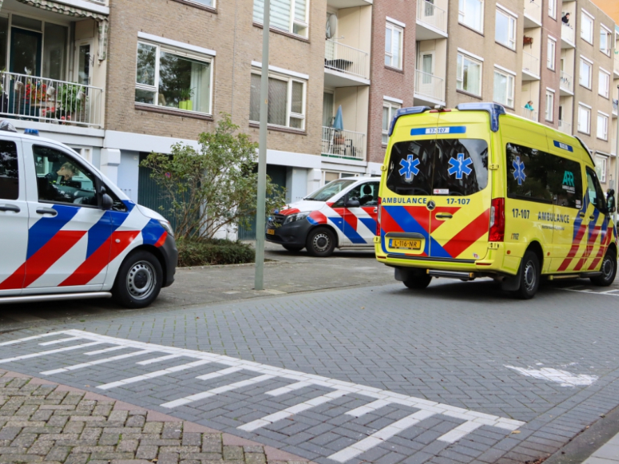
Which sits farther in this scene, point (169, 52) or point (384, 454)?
point (169, 52)

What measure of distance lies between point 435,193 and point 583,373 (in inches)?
191

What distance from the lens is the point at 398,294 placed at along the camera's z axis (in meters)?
11.5

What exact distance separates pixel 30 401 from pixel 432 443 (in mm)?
2694

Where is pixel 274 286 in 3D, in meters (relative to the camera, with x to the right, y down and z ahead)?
(-0.58, 0.90, 11.88)

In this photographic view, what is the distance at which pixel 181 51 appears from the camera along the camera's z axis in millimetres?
19926

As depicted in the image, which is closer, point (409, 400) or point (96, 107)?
point (409, 400)

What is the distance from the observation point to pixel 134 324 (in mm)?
8022

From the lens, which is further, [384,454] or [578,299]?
[578,299]

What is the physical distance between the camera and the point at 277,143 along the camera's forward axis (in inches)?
901

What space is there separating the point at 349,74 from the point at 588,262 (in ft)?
47.7

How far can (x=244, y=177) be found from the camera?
1447cm

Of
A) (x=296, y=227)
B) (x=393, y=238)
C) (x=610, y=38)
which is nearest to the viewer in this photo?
(x=393, y=238)

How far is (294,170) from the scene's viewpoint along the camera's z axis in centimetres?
2389

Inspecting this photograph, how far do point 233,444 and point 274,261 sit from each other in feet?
37.6

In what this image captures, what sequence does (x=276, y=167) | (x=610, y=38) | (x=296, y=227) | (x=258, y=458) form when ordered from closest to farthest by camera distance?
(x=258, y=458)
(x=296, y=227)
(x=276, y=167)
(x=610, y=38)

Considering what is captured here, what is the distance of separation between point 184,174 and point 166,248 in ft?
17.8

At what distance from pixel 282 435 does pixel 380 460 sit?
0.66 m

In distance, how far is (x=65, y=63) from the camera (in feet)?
61.3

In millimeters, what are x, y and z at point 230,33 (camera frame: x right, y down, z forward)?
(-2322, -5854, 21135)

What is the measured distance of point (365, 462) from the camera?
13.1 ft

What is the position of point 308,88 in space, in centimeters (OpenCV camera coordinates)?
(-2, -480, 2391)

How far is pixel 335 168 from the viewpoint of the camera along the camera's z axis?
84.2ft
